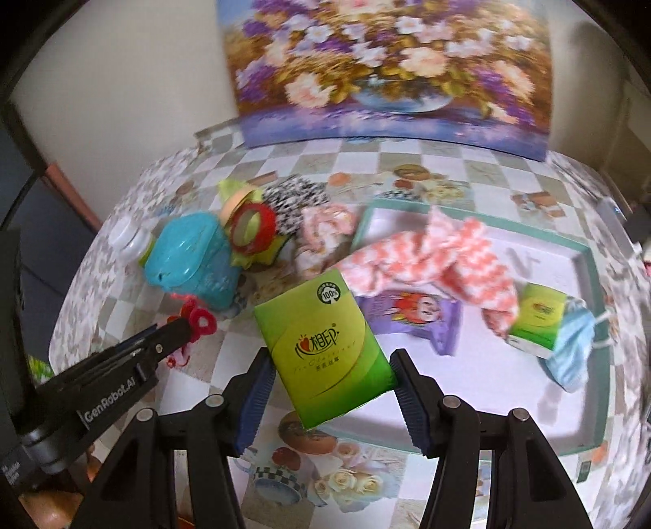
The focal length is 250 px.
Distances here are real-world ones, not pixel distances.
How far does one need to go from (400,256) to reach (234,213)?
166 mm

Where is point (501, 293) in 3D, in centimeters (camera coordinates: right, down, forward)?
(14.8, 0.6, 17.9)

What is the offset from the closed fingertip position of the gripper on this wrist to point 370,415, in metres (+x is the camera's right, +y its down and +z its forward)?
(0.033, 0.070, 0.058)

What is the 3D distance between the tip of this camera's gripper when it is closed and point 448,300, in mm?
131

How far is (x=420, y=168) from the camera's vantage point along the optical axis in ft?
1.04

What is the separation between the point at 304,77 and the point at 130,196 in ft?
1.90

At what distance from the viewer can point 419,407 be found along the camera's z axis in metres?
0.08

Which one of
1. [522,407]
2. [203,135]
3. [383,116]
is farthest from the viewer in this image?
[203,135]

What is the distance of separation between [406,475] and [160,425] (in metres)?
0.19

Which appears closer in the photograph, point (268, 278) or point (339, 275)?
point (339, 275)

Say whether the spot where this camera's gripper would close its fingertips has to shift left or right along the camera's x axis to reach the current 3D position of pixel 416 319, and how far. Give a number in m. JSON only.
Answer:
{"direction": "right", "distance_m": 0.062}

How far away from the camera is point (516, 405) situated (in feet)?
0.52

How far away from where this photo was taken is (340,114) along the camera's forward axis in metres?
0.36

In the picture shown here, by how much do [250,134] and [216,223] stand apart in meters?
0.32

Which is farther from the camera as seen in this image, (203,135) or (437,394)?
(203,135)

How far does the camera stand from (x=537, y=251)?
22.0 cm

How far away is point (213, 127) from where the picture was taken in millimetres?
456

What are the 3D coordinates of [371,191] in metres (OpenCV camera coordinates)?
(0.054, -0.124, 0.308)

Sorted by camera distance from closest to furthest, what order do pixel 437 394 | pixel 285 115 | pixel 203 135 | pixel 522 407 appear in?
pixel 437 394 → pixel 522 407 → pixel 285 115 → pixel 203 135

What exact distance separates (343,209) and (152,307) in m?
0.30

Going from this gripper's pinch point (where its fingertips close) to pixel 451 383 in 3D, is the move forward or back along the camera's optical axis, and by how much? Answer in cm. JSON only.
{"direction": "forward", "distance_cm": 5.5}

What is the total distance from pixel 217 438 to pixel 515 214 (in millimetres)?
365

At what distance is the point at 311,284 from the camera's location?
118 mm

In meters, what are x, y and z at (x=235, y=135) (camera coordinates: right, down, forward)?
(-0.217, -0.348, 0.469)

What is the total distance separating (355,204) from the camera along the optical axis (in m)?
0.30

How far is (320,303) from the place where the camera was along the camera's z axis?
114mm

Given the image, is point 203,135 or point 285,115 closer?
point 285,115
